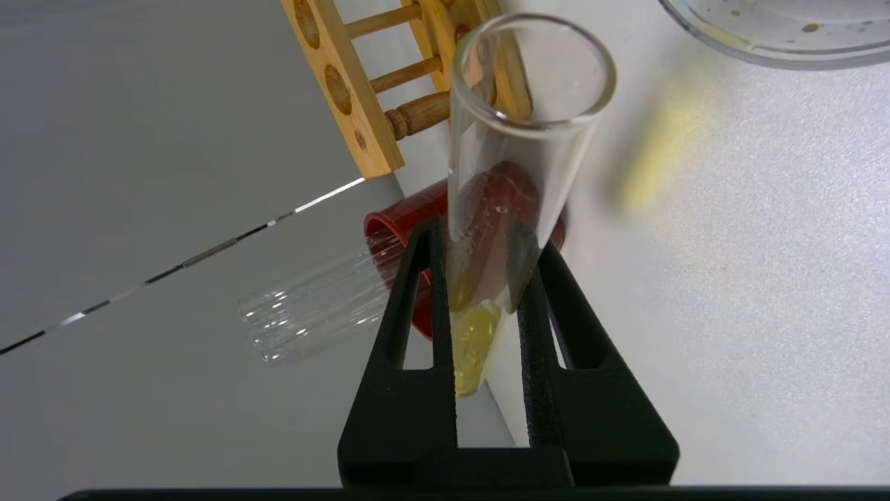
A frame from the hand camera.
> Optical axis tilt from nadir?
around 68°
